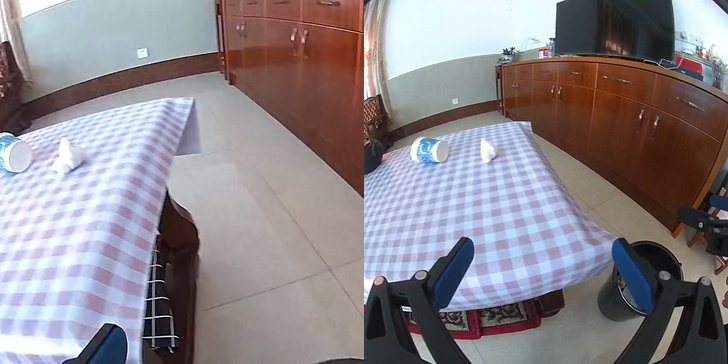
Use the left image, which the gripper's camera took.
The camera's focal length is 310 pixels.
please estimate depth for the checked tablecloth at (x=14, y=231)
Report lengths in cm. I'd say 33.7 cm.
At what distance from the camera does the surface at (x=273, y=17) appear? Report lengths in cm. The surface at (x=273, y=17) sits about 130.0 cm away.
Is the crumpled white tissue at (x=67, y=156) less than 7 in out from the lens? Nope
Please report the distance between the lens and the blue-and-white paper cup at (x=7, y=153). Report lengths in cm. Roughly 46.0 cm.
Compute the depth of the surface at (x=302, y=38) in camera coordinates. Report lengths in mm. The depth is 1093 mm.
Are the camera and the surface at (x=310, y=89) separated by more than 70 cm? Yep
